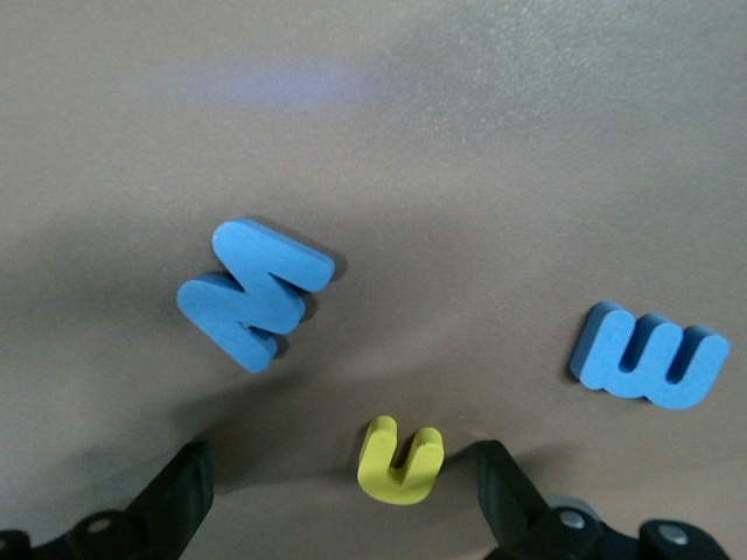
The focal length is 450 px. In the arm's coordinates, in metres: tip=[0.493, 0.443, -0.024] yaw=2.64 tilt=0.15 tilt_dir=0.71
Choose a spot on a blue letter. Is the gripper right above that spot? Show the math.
Blue letter: pixel (252, 292)
Spot straight below the gripper: (346, 446)
Gap right in the picture ≈ -0.020 m
Gap up in the picture ≈ 0.066 m
Picture right, in the arm's axes = (cos(yaw), sin(yaw)) = (cos(2.64), sin(2.64)) = (-0.877, 0.481)
Picture up, in the arm's axes = (-sin(yaw), cos(yaw)) = (-0.481, -0.877)
Move = gap right * picture right + gap up * picture up = -0.020 * (-0.877, 0.481) + 0.066 * (-0.481, -0.877) = (-0.014, -0.068) m
New position = tip + move = (0.493, 0.443) + (-0.014, -0.068) = (0.479, 0.375) m
Distance to move = sqrt((-0.014)^2 + (-0.068)^2) = 0.069 m
Lined up (within 0.02 m)? 0.069 >= 0.02, so no
